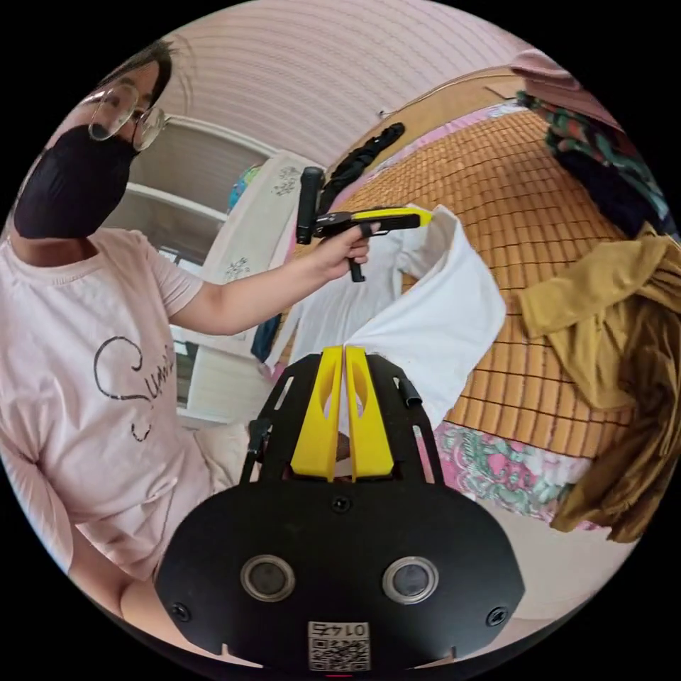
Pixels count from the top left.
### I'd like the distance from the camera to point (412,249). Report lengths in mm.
373 millimeters, roughly.

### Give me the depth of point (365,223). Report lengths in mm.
251 millimeters, roughly.

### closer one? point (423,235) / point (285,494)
That would be point (285,494).

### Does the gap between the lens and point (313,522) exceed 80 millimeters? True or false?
False

